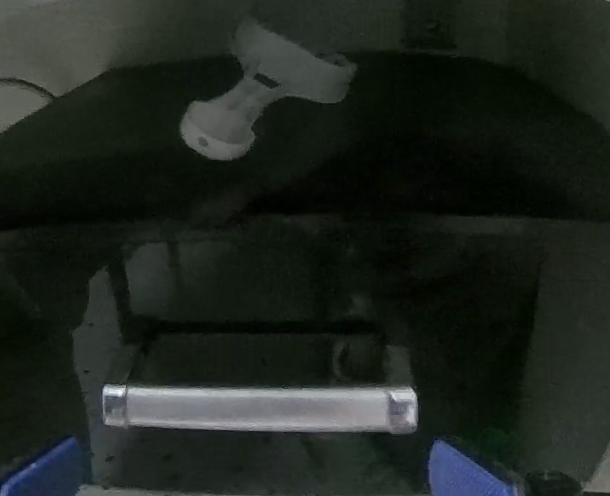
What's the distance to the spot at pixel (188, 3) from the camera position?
60.3 cm
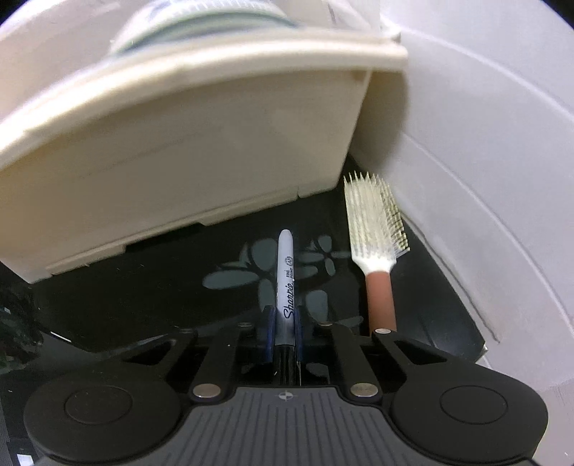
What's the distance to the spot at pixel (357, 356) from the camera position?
7.5 cm
